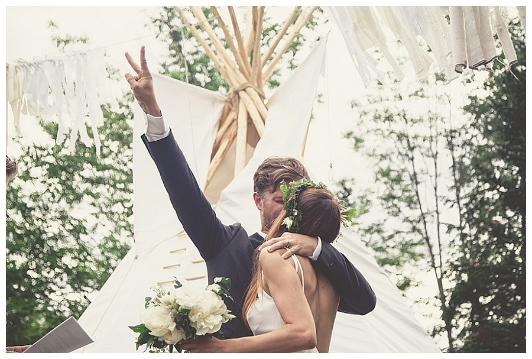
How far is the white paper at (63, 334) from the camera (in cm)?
180.6
